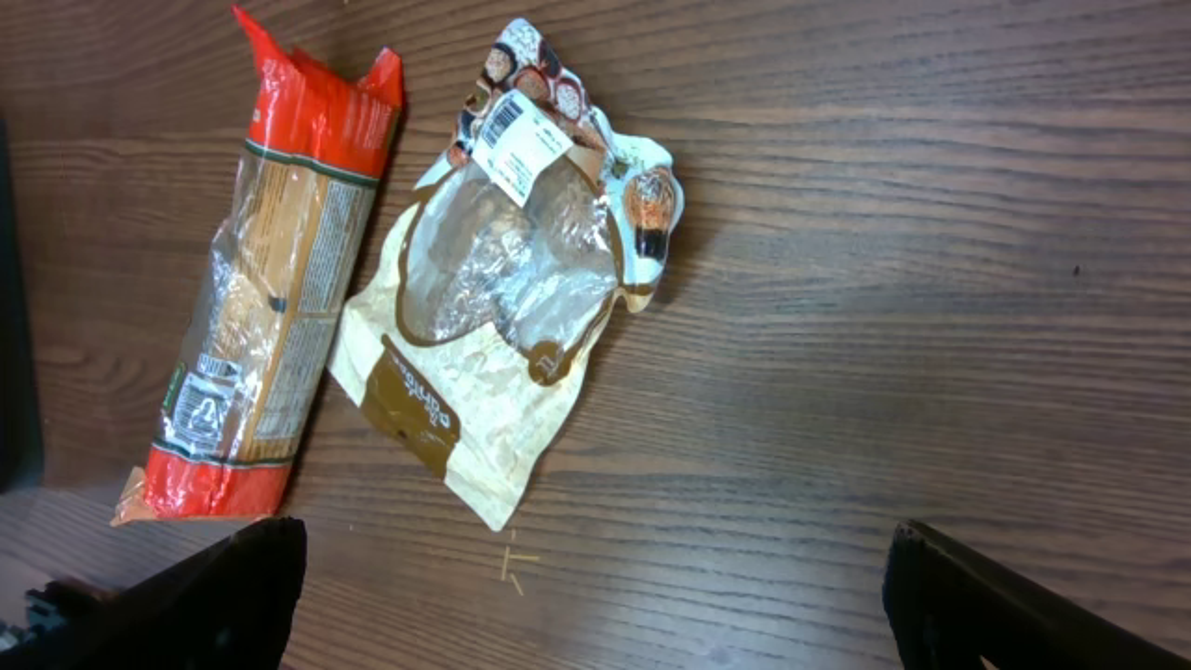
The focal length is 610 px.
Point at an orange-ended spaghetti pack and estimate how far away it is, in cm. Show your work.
Position in the image: (242, 388)
Endpoints: (210, 515), (316, 62)
Span in pixels = √((316 - 210)² + (515 - 62)²) = 465 px
True span ≈ 26.6 cm
Depth = focal length × true span / span in pixels = 610 × 26.6 / 465 = 34.9 cm
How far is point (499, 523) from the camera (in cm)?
33.2
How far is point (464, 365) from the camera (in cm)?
30.1
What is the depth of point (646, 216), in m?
0.253
